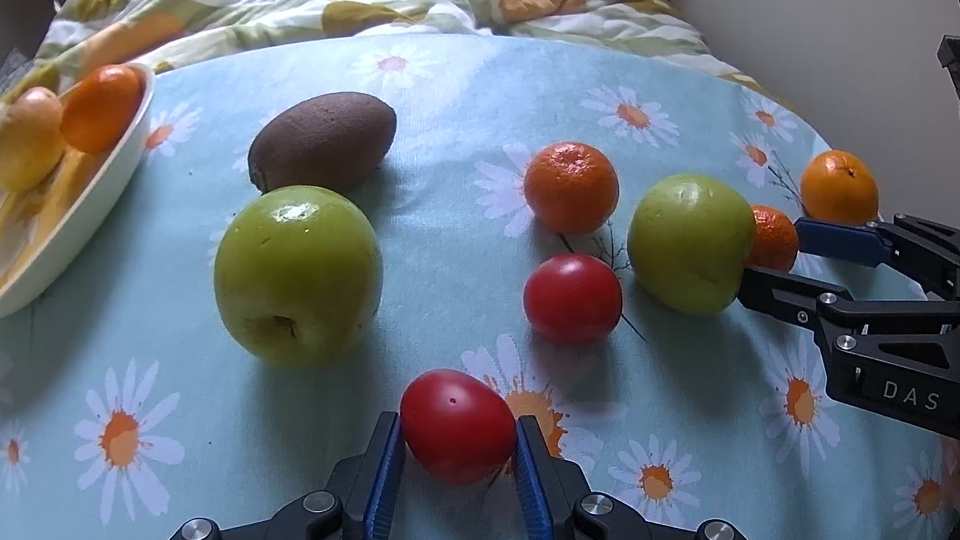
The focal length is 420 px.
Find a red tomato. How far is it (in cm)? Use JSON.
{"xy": [457, 425], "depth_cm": 10.4}
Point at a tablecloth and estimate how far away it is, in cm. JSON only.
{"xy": [435, 111], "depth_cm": 19.6}
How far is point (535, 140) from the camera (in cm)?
19.0
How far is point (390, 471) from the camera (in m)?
0.093
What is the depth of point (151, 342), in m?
0.134
